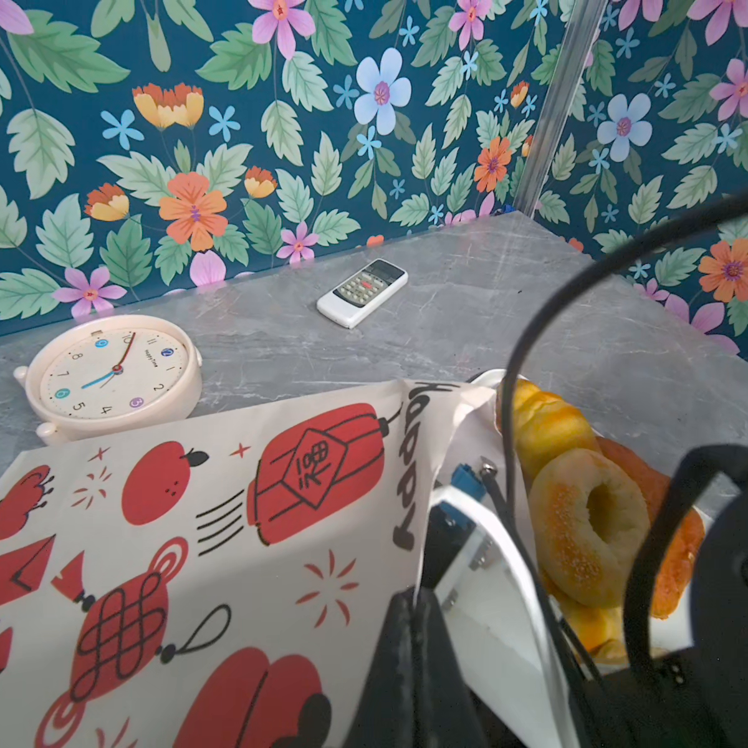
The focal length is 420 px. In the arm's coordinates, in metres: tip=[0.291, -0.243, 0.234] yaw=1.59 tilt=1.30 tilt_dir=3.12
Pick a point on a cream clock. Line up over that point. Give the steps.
Cream clock: pixel (111, 378)
Where the gripper would land: below the image
Offset right in the image ~ -0.235 m
Offset up in the image ~ 0.235 m
Image right, in the arm's axes = (cos(yaw), sin(yaw)) = (cos(1.59), sin(1.59)) = (-0.019, 1.000)
Image up, in the arm's axes = (-sin(yaw), cos(yaw)) = (-1.000, -0.019)
Move = offset right * image right + offset up * image up = -0.235 * (-0.019, 1.000) + 0.235 * (-1.000, -0.019) = (-0.231, -0.239) m
Goal = tip + move = (0.291, -0.243) + (-0.231, -0.239) = (0.060, -0.482) m
Distance to move = sqrt((-0.231)**2 + (-0.239)**2) = 0.332 m
Lined up already (within 0.02 m)? 0.332 >= 0.02, so no
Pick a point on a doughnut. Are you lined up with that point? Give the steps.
Doughnut: pixel (588, 512)
Where the gripper would land: below the image
Offset right in the image ~ 0.148 m
Offset up in the image ~ 0.124 m
Image right, in the arm's axes = (cos(yaw), sin(yaw)) = (cos(1.59), sin(1.59)) = (-0.019, 1.000)
Image up, in the arm's axes = (-sin(yaw), cos(yaw)) = (-1.000, -0.019)
Move = offset right * image right + offset up * image up = 0.148 * (-0.019, 1.000) + 0.124 * (-1.000, -0.019) = (-0.127, 0.146) m
Goal = tip + move = (0.291, -0.243) + (-0.127, 0.146) = (0.164, -0.097) m
Distance to move = sqrt((-0.127)**2 + 0.146**2) = 0.194 m
Lined up (within 0.02 m)? 0.194 >= 0.02, so no
